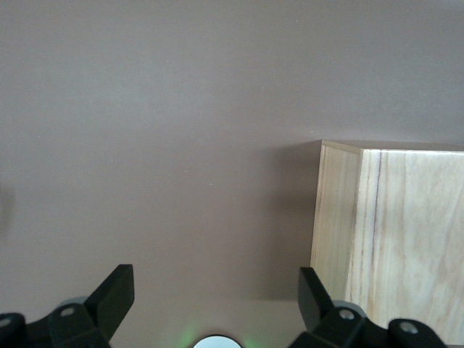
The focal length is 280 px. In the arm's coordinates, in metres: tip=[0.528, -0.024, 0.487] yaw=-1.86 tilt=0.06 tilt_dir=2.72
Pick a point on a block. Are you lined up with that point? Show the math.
Block: at (387, 253)
Where the gripper would land: (231, 171)
Offset right in the picture ≈ 0.259 m
Offset up in the picture ≈ -0.114 m
Picture right, in the arm's axes = (cos(yaw), sin(yaw)) = (cos(-1.86), sin(-1.86)) = (-0.285, -0.958)
Picture up, in the arm's axes = (-sin(yaw), cos(yaw)) = (0.958, -0.285)
Move = offset right × picture right + offset up × picture up = 0.259 × (-0.285, -0.958) + (-0.114) × (0.958, -0.285) = (-0.183, -0.216) m
New position = tip + move = (0.528, -0.024) + (-0.183, -0.216) = (0.345, -0.240) m
Distance to move = √((-0.183)² + (-0.216)²) = 0.283 m
Lined up (within 0.02 m)? 0.283 ≥ 0.02, so no
